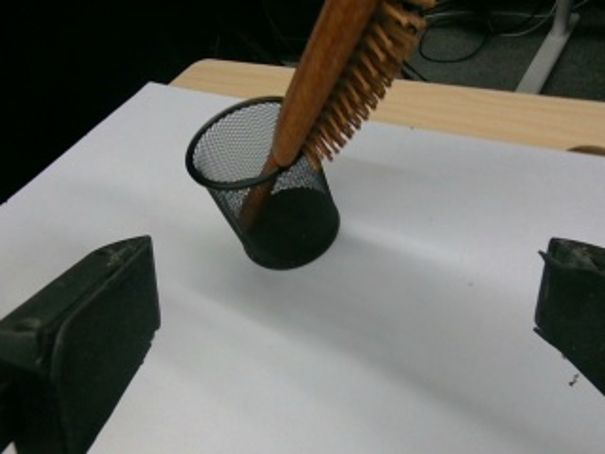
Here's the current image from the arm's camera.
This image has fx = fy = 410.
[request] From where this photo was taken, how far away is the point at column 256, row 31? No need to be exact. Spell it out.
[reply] one hundred fifty-two centimetres
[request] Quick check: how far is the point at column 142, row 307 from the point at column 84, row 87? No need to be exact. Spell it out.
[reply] one hundred thirty-eight centimetres
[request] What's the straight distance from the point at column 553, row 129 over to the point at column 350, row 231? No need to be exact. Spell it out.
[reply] twenty-one centimetres
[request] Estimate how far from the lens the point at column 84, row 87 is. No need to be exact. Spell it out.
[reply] one hundred twenty-four centimetres
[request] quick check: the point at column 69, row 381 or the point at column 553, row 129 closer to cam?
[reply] the point at column 69, row 381
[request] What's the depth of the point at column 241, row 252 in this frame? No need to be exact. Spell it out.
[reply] thirty-four centimetres
